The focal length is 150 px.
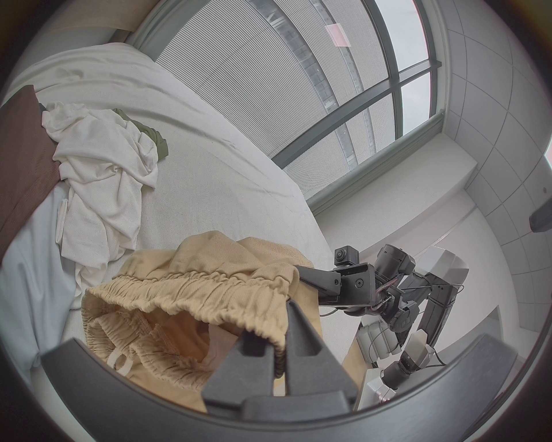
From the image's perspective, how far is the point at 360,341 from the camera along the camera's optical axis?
5.270ft

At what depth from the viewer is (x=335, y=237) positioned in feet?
6.503

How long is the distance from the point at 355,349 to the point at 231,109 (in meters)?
3.017

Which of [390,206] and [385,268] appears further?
[390,206]

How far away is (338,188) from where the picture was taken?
1816 mm

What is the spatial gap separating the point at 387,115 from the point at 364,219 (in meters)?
1.340

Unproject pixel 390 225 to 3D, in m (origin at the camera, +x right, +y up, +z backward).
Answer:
(1.485, -0.051, -1.632)

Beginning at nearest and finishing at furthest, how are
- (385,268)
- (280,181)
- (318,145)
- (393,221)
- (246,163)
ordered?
1. (385,268)
2. (246,163)
3. (280,181)
4. (318,145)
5. (393,221)

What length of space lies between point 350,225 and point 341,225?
0.420 ft

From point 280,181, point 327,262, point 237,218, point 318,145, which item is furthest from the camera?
point 318,145

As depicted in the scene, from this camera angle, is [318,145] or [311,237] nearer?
[311,237]

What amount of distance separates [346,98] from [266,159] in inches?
40.85

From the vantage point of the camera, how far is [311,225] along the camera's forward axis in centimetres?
105.7

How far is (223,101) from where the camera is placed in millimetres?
886

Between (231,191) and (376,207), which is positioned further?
(376,207)

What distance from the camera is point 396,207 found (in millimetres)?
1626

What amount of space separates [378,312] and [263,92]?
54.74 inches

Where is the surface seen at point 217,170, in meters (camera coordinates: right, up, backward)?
(-0.181, 0.159, -0.435)

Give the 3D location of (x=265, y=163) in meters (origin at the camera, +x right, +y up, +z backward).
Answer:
(-0.069, 0.404, -1.005)

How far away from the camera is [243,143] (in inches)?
33.38

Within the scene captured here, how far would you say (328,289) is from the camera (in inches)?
6.28

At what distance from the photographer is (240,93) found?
0.882m

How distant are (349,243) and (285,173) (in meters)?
1.254
